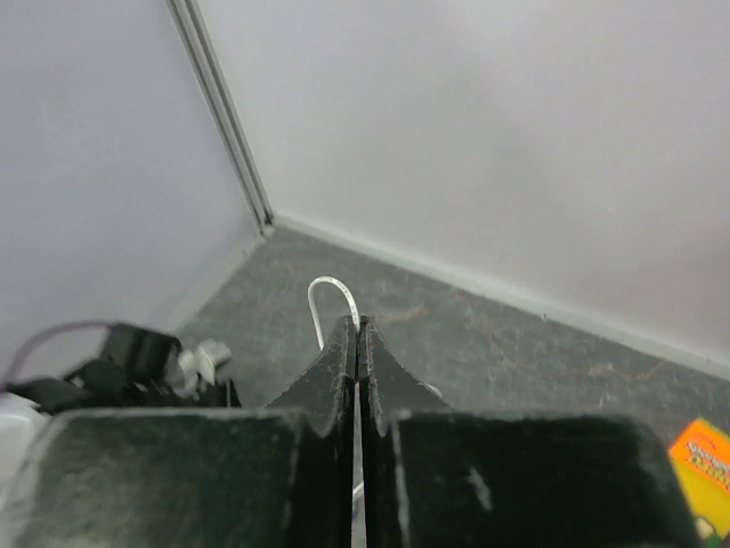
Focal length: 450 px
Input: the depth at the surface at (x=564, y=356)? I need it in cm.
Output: around 62.5 cm
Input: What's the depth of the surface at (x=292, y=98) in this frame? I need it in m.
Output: around 0.671 m
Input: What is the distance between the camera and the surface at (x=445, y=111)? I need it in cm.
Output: around 55.5 cm
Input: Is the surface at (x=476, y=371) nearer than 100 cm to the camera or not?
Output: yes
